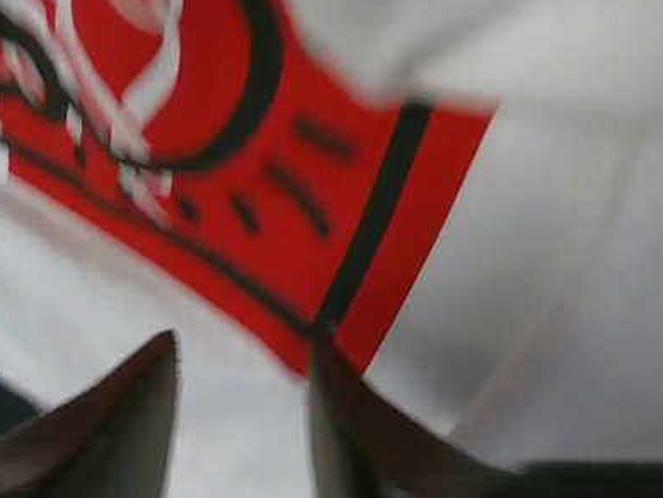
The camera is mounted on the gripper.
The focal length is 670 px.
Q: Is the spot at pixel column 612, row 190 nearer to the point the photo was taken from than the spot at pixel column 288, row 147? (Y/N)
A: Y
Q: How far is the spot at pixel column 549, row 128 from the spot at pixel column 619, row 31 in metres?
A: about 0.021 meters
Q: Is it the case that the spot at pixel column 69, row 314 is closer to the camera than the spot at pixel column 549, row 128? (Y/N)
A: N
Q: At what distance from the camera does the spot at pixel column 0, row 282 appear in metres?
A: about 0.252 meters
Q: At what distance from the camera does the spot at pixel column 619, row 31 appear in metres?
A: about 0.121 meters
